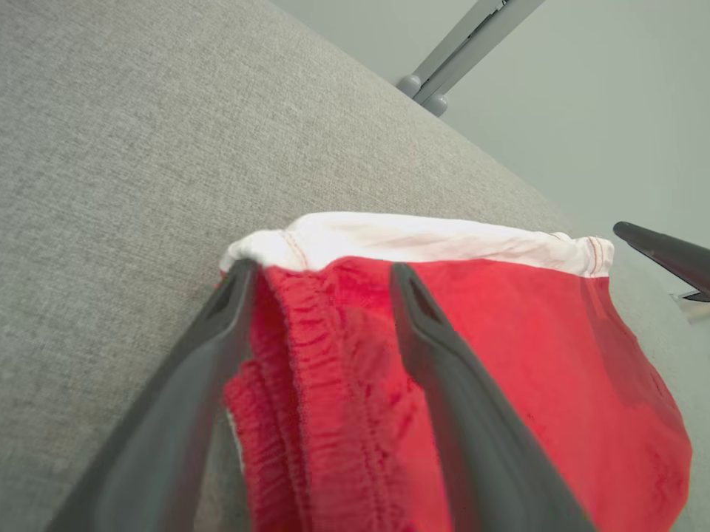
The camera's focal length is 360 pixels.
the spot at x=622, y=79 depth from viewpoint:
65.1 cm.
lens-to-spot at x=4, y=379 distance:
8.4 cm.
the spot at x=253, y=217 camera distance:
15.0 cm.
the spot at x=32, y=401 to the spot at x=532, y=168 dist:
91.1 cm.
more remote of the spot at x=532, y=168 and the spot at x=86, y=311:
The spot at x=532, y=168.
